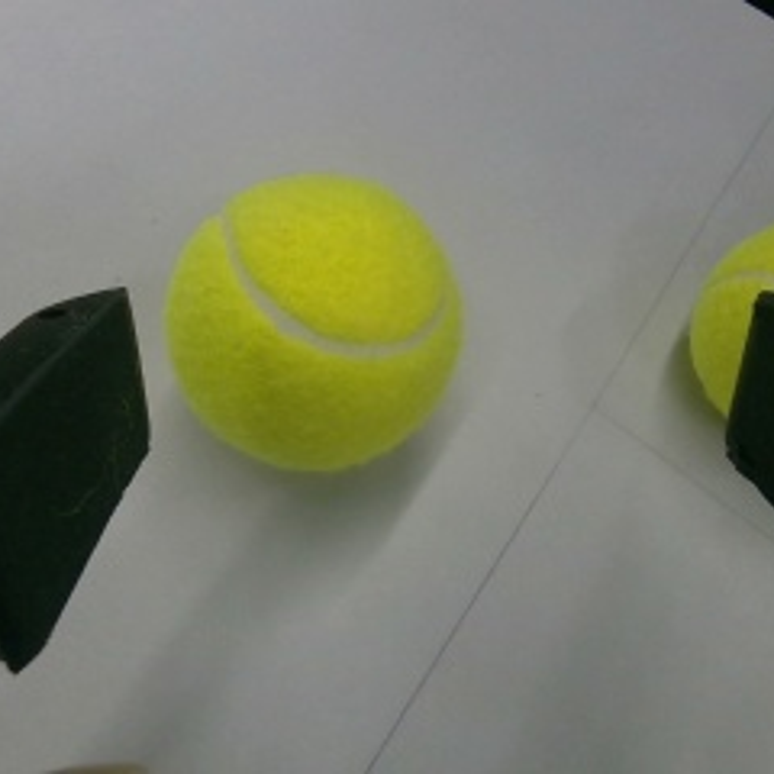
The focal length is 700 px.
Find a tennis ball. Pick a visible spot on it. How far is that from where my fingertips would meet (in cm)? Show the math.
Where the fingertips would meet: pixel (424, 357), depth ~ 10.8 cm
Tennis ball: pixel (311, 298), depth ~ 13.1 cm
Ahead = object depth - fingertip depth = 13.1 - 10.8 = 2.3 cm
Right of the fingertips ~ -2.0 cm
Down from the fingertips ~ -1.2 cm
Distance = sqrt(ahead**2 + right**2 + down**2) = sqrt(2.3**2 + (-2.0)**2 + (-1.2)**2) = 3.3 cm
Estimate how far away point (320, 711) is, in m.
0.16
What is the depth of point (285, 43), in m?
0.25
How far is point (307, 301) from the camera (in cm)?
13.1
